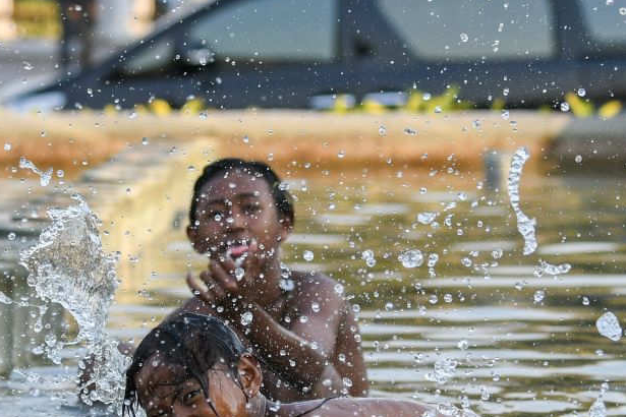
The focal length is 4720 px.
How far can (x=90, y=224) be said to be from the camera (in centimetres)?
1652

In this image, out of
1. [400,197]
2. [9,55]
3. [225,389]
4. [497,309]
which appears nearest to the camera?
[225,389]

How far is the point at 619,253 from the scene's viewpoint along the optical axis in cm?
2316

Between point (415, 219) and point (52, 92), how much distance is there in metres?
8.36

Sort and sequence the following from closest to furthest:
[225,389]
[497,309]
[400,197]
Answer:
[225,389] < [497,309] < [400,197]

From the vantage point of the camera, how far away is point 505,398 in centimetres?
1553

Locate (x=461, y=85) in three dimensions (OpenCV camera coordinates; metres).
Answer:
(1.05, -0.87, 33.44)

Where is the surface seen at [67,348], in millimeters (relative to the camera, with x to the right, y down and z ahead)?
(-918, 524, 17691)

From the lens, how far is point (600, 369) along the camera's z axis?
54.7 feet

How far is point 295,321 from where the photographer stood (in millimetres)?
13142

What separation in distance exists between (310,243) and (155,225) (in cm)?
179

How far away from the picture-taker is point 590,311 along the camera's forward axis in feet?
63.6

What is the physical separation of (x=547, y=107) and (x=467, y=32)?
0.84 meters

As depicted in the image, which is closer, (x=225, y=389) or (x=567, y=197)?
(x=225, y=389)

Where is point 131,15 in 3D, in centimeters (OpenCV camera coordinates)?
(-238, -254, 6231)

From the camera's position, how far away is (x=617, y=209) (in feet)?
90.8

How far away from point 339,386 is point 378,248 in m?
10.3

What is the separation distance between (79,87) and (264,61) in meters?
1.34

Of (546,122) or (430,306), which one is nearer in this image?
(430,306)

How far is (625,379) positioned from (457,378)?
0.59 metres

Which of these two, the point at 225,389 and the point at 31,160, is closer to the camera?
the point at 225,389

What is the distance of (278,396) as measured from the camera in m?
12.7

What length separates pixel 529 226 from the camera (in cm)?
2508
